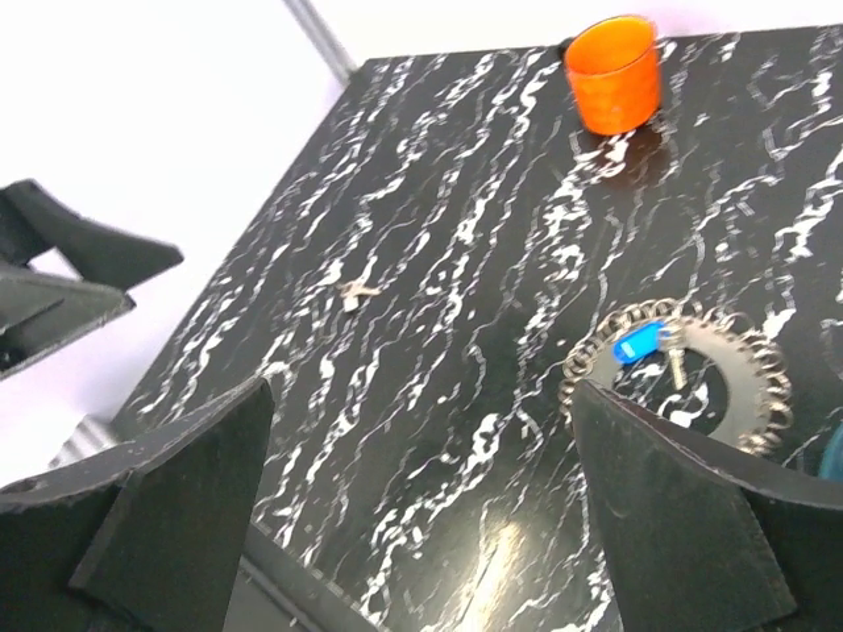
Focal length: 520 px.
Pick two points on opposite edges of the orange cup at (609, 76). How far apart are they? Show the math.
Physical size ≈ 8.5 cm
Edges: (570, 84), (658, 67)
Size in the image = sqrt((658 - 570)^2 + (84 - 67)^2) = 90 px
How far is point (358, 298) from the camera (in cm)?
62.3
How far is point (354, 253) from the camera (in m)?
0.667
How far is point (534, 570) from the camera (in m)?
0.393
